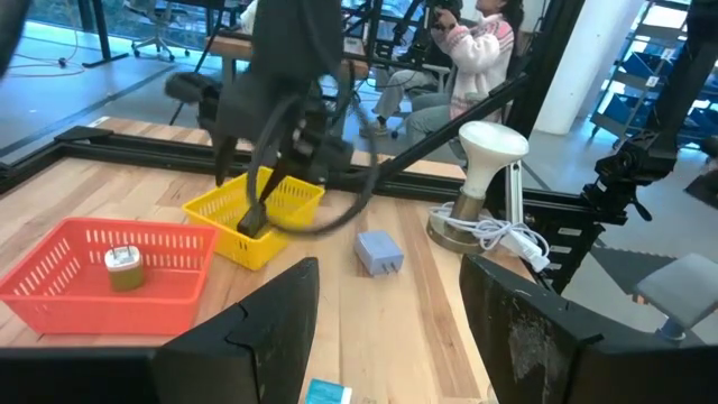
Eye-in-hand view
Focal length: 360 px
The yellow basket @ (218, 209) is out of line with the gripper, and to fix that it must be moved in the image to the right.
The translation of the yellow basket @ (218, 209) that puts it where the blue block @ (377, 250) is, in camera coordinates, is 20.5 centimetres right, 5.2 centimetres down and 1.0 centimetres back.
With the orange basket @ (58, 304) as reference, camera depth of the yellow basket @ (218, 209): farther.
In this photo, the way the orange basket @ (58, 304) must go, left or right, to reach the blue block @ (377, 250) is right.
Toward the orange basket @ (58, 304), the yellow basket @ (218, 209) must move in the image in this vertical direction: down.
